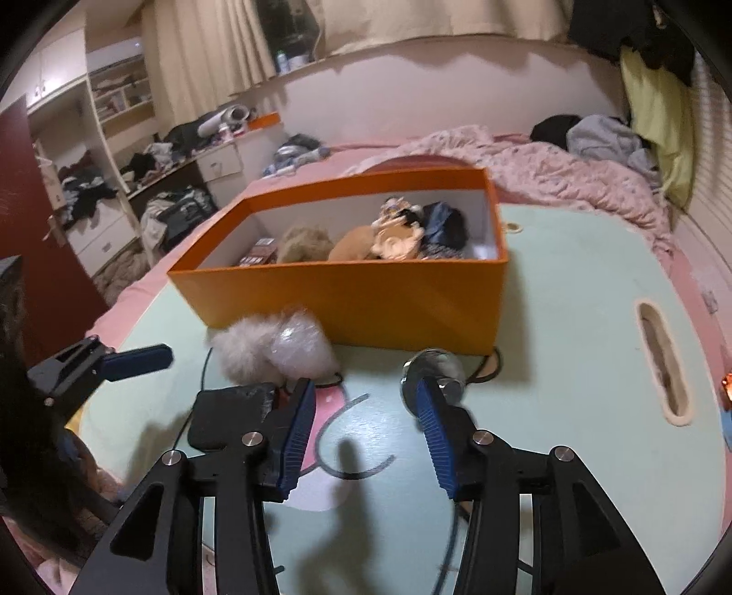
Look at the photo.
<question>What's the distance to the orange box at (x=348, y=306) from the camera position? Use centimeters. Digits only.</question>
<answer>15.0</answer>
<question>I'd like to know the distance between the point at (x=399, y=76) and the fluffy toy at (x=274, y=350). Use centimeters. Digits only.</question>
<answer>143.9</answer>
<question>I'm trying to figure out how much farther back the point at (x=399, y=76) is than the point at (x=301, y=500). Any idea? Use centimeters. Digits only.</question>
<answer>87.9</answer>
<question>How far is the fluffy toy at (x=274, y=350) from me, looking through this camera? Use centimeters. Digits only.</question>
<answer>14.6</answer>
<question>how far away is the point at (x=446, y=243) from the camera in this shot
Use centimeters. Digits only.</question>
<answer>17.4</answer>
